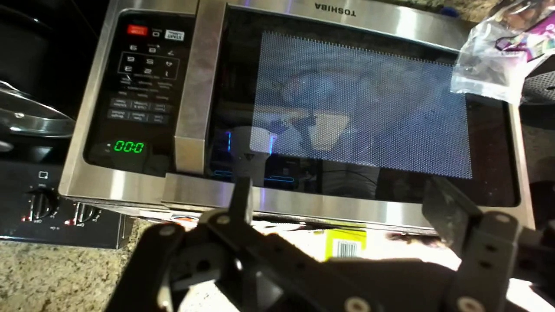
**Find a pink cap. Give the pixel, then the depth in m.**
I can't see the pink cap here.

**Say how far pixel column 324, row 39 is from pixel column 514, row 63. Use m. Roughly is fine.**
About 0.22 m apart.

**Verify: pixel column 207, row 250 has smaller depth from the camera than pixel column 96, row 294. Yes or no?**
Yes

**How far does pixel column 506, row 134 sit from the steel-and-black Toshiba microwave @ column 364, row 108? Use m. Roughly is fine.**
They're about 0.17 m apart.

